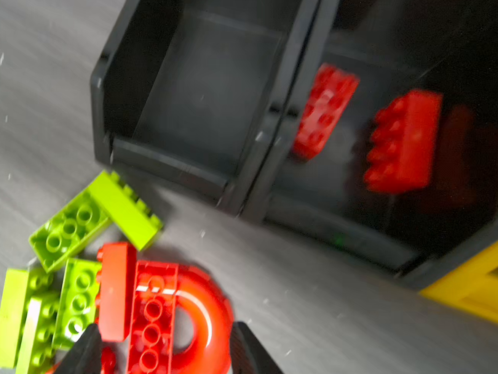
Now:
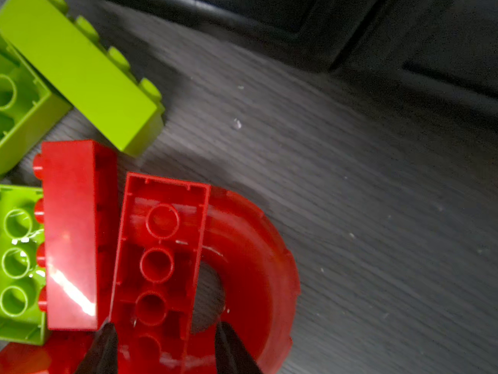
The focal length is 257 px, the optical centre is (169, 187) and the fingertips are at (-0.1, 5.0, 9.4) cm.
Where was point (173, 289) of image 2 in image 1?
[162, 325]
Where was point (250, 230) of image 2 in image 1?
[204, 292]
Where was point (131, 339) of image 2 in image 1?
[140, 353]
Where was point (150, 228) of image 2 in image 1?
[149, 289]
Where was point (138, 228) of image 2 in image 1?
[143, 289]
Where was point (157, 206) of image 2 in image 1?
[152, 277]
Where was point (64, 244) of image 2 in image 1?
[109, 295]
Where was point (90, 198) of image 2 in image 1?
[124, 272]
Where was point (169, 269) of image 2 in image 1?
[159, 312]
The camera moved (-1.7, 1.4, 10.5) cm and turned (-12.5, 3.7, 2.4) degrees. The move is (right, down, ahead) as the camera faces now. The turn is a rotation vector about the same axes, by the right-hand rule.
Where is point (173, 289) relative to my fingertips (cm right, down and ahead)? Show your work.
Match in image 1: (162, 325)
Lens distortion: small, but non-square pixels can throw off triangulation
Estimated depth ≈ 10.3 cm
Right of the camera ≈ 0.2 cm
Down from the camera ≈ 3.8 cm
From the fingertips = (right, down, depth) − fingertips = (0.2, 3.8, 10.3) − (-0.1, 5.0, 9.4) = (0.3, -1.2, 0.9) cm
Between the fingers? maybe
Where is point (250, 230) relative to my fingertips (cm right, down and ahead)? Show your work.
Match in image 1: (204, 292)
Lens distortion: small
Without the rotation = (204, 292) rotated by (12.5, -3.7, -2.4) degrees = (189, 229)
Parallax in x = 189 − 250 = -61 px
Pixels from centre = 189 − 169 = 20 px
Depth = (focal length × move right − pixels from centre × move ahead) / parallax = (257 × (-1.7) − 20 × 10.5) / (-61) = (-436.9 − 210) / (-61) = -646.9 / (-61) = 10.6 cm
Right of the camera = (x − centre x) × depth / focal length = (250 − 169) × 10.6 / 257 = 3.3 cm
Down from the camera = (y − centre y) × depth / focal length = (230 − 187) × 10.6 / 257 = 1.8 cm
From the fingertips = (right, down, depth) − fingertips = (3.3, 1.8, 10.6) − (-0.1, 5.0, 9.4) = (3.4, -3.2, 1.2) cm
Between the fingers? no
